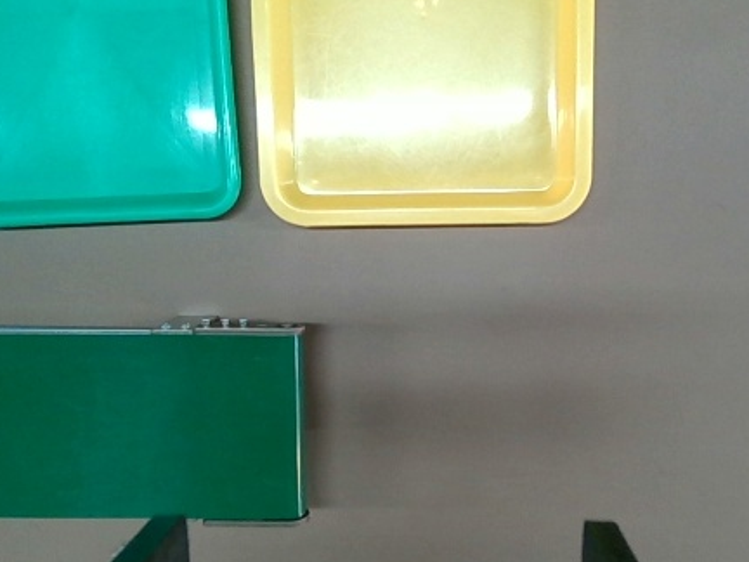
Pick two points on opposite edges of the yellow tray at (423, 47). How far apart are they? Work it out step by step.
Actual span ≈ 26.6 cm
Opposite edges: (254, 50), (593, 50)
Apparent span = 593 − 254 = 339 px
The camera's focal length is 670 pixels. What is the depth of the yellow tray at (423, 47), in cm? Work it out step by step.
Depth = focal length × actual span / apparent span = 670 × 26.6 / 339 = 52.6 cm
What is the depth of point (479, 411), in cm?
58.8
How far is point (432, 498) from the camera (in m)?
0.60
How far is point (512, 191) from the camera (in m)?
0.56
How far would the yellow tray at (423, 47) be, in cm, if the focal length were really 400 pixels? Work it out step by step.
Depth = focal length × actual span / apparent span = 400 × 26.6 / 339 = 31.4 cm
